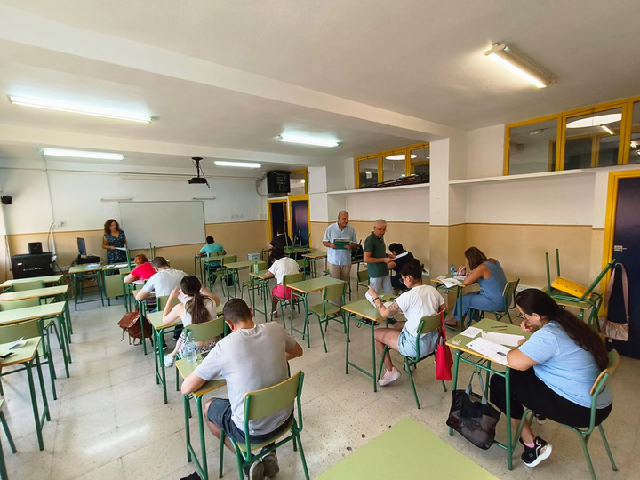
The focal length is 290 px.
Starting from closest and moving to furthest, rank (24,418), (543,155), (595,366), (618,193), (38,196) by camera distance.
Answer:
(595,366)
(24,418)
(618,193)
(543,155)
(38,196)

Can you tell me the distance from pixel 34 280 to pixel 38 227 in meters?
2.65

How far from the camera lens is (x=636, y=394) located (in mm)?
2752

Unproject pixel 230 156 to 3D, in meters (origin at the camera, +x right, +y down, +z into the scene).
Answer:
(-1.82, -1.69, 6.01)

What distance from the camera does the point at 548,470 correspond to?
6.54 feet

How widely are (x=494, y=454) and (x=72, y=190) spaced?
8.89m

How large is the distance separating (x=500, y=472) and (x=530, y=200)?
4070mm

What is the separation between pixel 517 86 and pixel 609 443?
3296 mm

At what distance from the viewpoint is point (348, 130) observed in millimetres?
4680

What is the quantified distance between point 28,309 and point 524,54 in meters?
5.48

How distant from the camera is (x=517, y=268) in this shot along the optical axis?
4922 mm

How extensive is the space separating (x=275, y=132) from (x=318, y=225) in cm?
363

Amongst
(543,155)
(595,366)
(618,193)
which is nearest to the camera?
(595,366)

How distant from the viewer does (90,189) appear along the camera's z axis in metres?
7.07

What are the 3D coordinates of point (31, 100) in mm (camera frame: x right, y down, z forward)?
(-3069, -1480, 3135)

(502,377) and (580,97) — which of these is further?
(580,97)

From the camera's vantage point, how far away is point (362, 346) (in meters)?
3.80

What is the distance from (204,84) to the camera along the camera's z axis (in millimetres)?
2477

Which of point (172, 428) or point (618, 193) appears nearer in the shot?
point (172, 428)

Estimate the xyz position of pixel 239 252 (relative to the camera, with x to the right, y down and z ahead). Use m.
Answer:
(-2.65, 0.39, 9.69)

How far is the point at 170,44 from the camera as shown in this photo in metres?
2.20

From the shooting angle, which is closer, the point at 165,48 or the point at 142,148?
the point at 165,48

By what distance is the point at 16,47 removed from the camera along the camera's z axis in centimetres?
189
